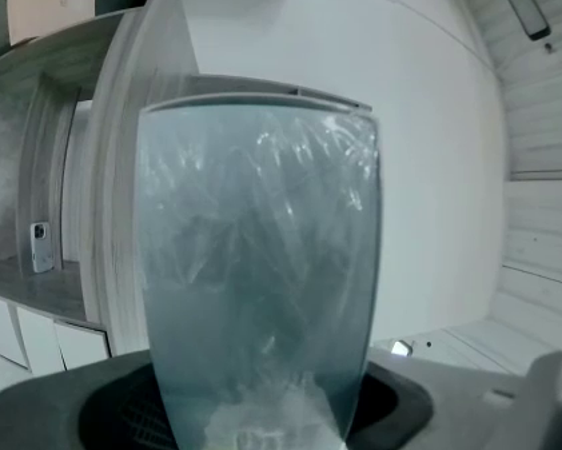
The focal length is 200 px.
Question: Where along the depth axis is pixel <272, 235>, counting from the camera, in centimetres?
Answer: 6.4 cm.

Question: please estimate depth for pixel <423, 120>
Report lengths in centimetres.
Answer: 83.2 cm.

Question: Depth of pixel <231, 267> from the viewer, in centimetres?
Answer: 6.2 cm.

